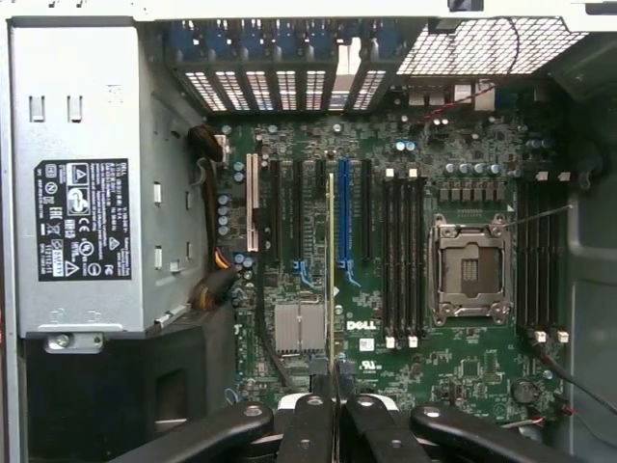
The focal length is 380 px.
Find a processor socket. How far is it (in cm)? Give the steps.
Location: (469, 255)
Opposite edges: (469, 226), (469, 315)
Apparent span = 315 - 226 = 89 px
Physical span ≈ 8.2 cm
Distance = focal length · physical span / apparent span = 380 · 8.2 / 89 = 35.0 cm
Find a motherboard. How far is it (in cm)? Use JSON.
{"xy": [408, 275], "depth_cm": 34.5}
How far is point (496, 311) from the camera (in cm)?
34.4
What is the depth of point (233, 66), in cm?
24.0
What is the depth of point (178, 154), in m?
0.267
